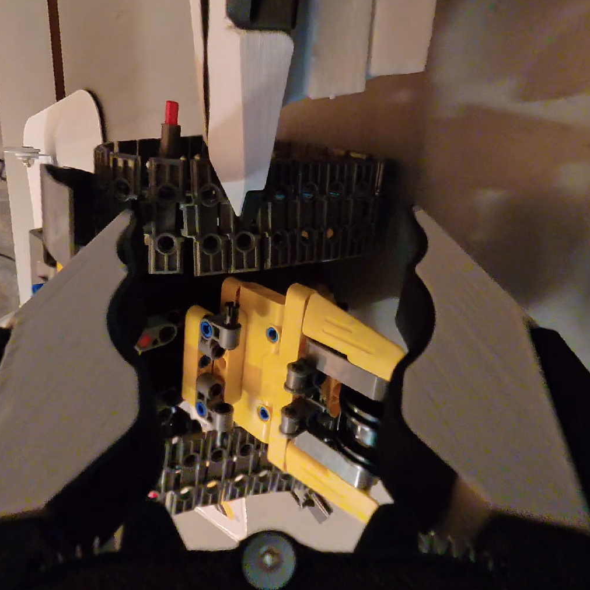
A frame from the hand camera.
depth reading for the red-tipped axle at (x=170, y=122): 0.151 meters
depth reading for point (x=320, y=506): 0.267 meters
depth reading for the yellow-and-black brick-built tracked vehicle at (x=280, y=365): 0.156 meters
depth reading for point (x=519, y=478): 0.068 meters
depth reading for point (x=295, y=331): 0.150 meters
depth reading for point (x=549, y=483): 0.067 meters
farther one between point (x=142, y=456) and point (x=358, y=213): point (x=358, y=213)
point (x=27, y=474) depth (from camera): 0.065 meters
